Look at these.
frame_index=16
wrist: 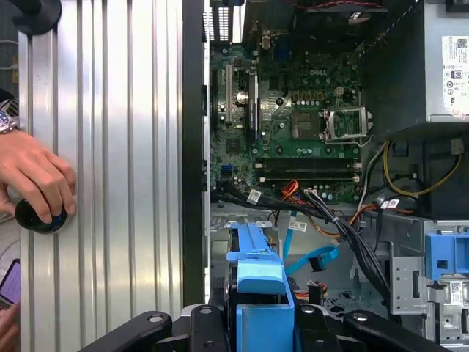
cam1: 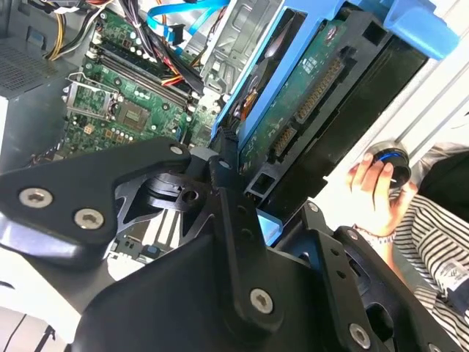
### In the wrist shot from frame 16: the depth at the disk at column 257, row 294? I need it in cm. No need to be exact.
Roughly 11 cm

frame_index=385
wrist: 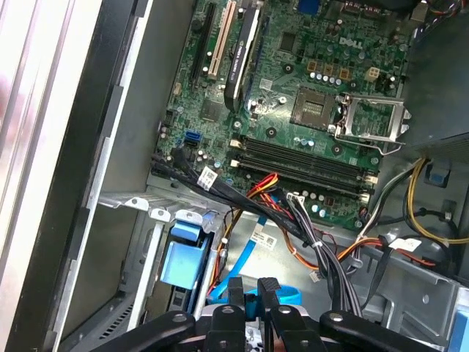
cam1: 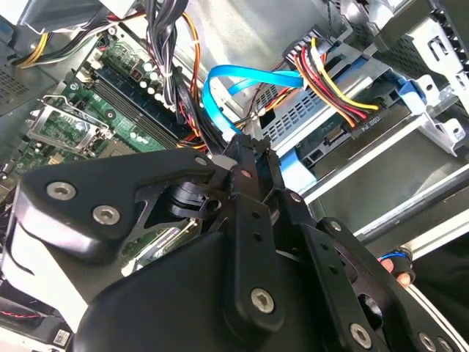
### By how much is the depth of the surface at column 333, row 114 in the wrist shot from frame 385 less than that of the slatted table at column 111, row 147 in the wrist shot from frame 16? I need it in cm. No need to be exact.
14 cm

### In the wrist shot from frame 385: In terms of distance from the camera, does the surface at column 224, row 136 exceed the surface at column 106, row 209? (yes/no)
Yes

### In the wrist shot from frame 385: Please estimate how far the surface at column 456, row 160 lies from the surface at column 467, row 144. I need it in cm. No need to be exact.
Roughly 6 cm

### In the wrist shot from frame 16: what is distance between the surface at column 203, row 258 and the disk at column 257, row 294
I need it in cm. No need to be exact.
Roughly 18 cm

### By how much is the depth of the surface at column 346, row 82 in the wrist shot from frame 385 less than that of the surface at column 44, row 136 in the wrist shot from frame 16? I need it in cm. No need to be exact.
13 cm

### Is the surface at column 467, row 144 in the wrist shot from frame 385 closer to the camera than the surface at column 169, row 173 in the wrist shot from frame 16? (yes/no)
Yes

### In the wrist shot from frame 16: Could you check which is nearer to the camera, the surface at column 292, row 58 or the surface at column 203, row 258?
The surface at column 203, row 258

